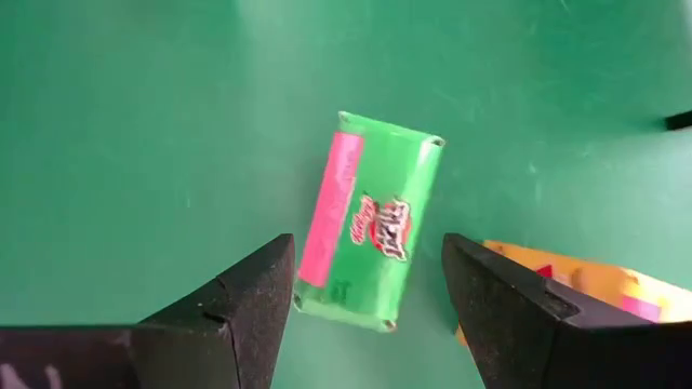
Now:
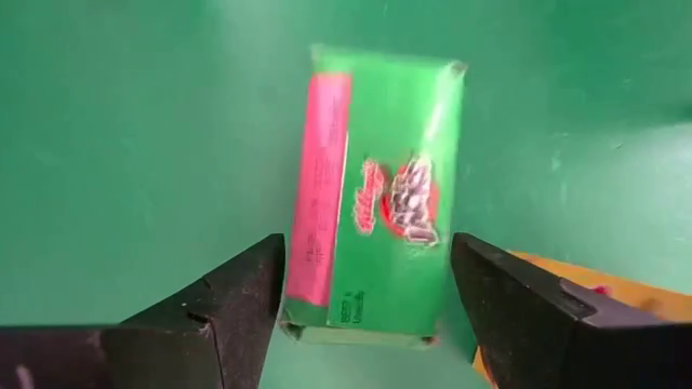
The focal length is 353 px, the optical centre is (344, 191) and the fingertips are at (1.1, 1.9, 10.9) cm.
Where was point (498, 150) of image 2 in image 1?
[483, 155]
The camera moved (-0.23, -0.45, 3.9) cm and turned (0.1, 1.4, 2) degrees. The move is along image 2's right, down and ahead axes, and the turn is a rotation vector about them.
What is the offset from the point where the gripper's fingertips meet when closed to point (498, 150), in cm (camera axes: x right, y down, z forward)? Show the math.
In image 1: (483, 155)
Lens distortion: small
Corrected for the turn = (483, 155) rotated by (-0.1, -1.4, -2) degrees = (472, 151)
Shift in x = 472 - 498 = -26 px
Pixels from centre = 472 - 344 = 128 px
Depth = (focal length * move right - pixels from centre * move ahead) / shift = (353 * (-0.23) - 128 * 3.9) / (-26) = (-81.19 - 499.2) / (-26) = -580.39 / (-26) = 22.3 cm
Right of the camera ~ 9.9 cm
Down from the camera ~ -2.6 cm
From the fingertips = (right, down, depth) - fingertips = (9.9, -2.6, 22.3) - (1.1, 1.9, 10.9) = (8.8, -4.5, 11.4) cm
Is that point where the fingertips would close? no
